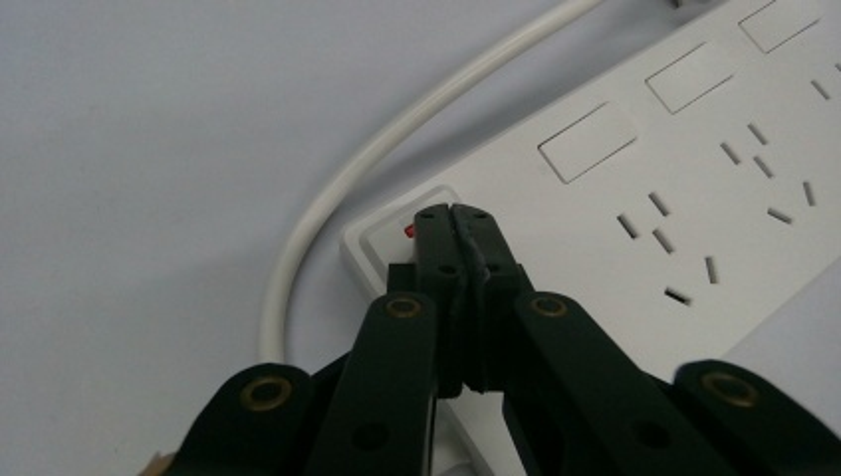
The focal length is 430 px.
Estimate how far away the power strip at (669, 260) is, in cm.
12.0
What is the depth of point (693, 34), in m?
0.138
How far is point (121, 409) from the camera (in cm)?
12.0
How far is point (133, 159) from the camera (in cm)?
13.6
